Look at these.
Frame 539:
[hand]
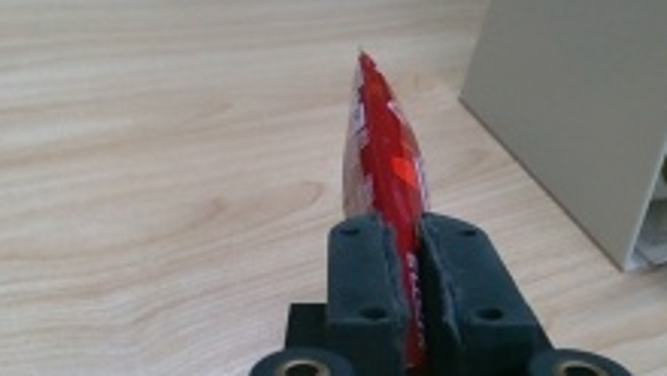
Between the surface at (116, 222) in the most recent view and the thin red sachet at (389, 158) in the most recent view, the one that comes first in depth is the thin red sachet at (389, 158) in the most recent view.
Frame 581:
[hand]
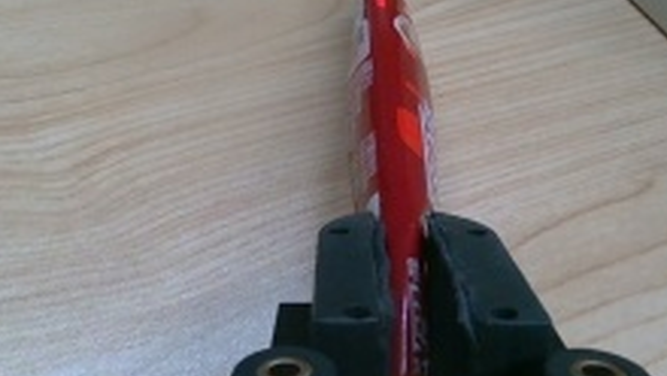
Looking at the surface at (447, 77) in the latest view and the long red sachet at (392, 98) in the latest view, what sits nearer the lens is the long red sachet at (392, 98) in the latest view.
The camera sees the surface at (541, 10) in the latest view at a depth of 0.217 metres.
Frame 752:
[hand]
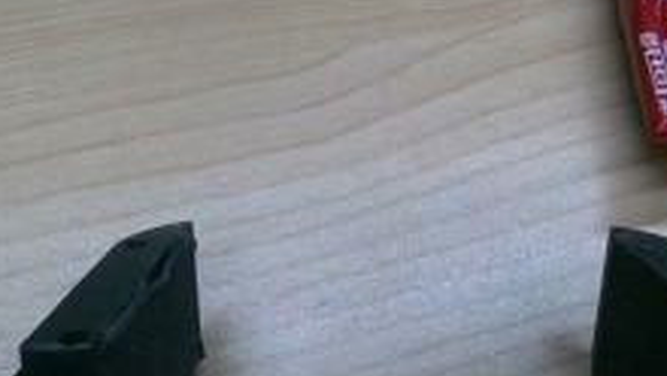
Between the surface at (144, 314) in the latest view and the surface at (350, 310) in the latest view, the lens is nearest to the surface at (144, 314) in the latest view.
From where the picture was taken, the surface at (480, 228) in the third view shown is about 0.118 metres away.
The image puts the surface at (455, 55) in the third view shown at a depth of 0.141 metres.
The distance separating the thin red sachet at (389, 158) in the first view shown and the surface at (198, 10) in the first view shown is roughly 0.270 metres.
